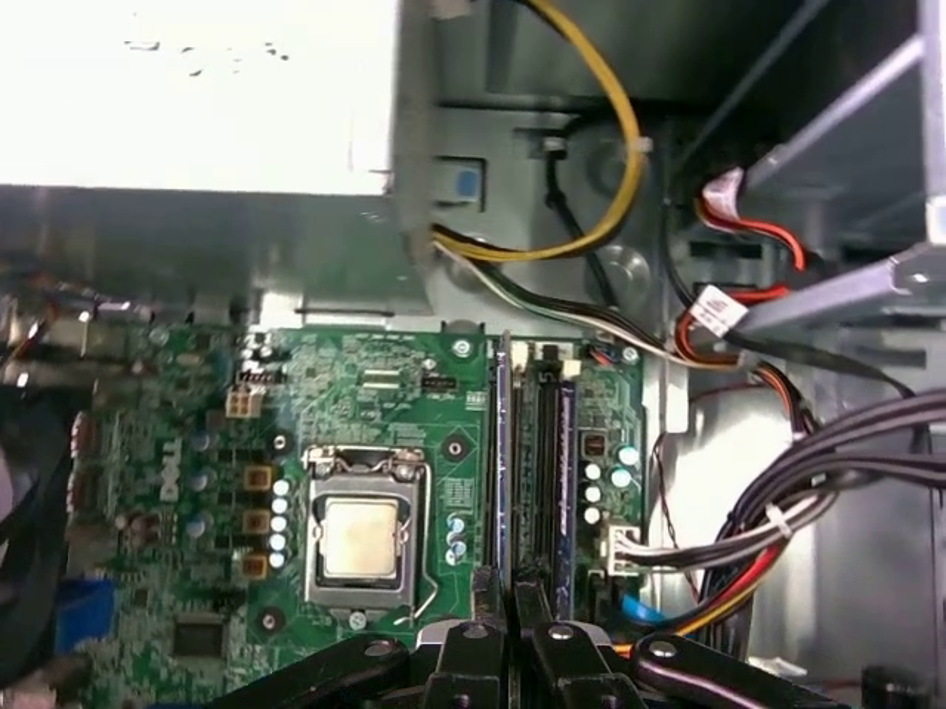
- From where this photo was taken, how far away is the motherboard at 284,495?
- roughly 24.8 cm
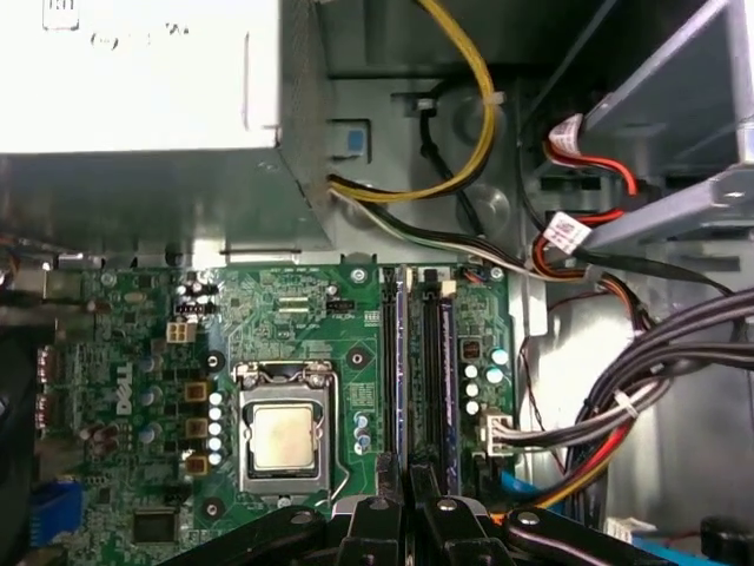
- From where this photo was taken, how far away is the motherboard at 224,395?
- roughly 24.0 cm
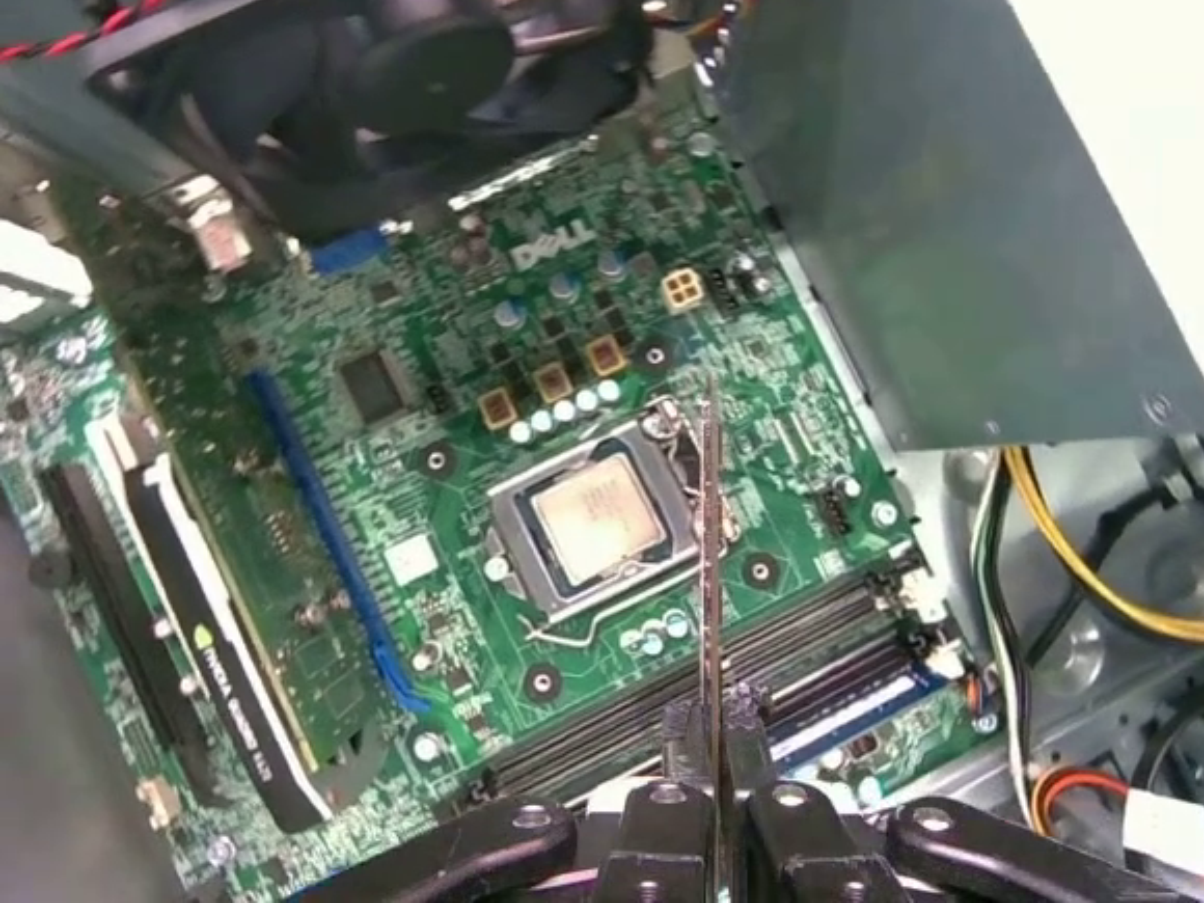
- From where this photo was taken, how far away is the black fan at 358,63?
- roughly 15.0 cm
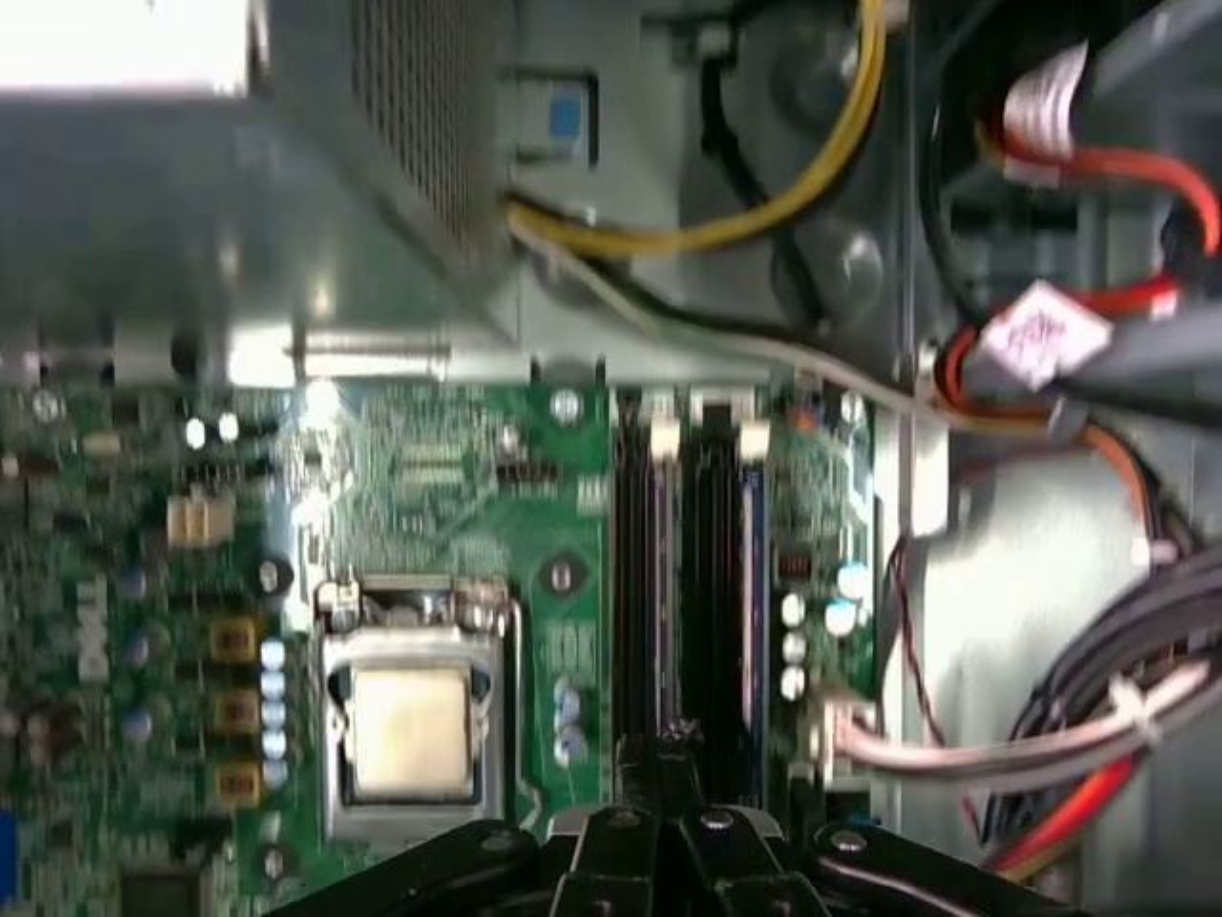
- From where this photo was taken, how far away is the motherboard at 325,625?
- roughly 19.2 cm
